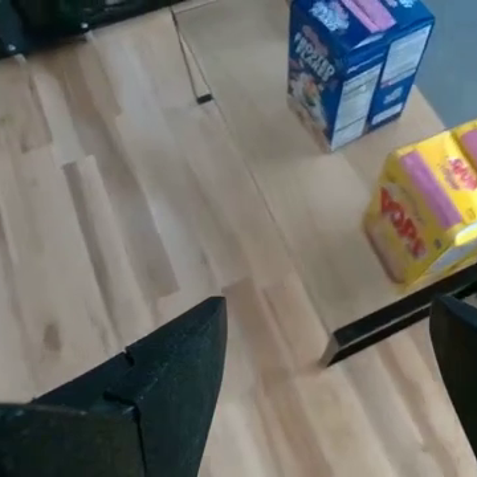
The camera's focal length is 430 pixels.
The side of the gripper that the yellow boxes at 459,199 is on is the right.
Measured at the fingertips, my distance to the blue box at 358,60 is 255 millimetres.
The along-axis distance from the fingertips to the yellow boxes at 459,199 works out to 155 millimetres.
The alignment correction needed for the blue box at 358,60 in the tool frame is 36 millimetres to the right and 68 millimetres up.
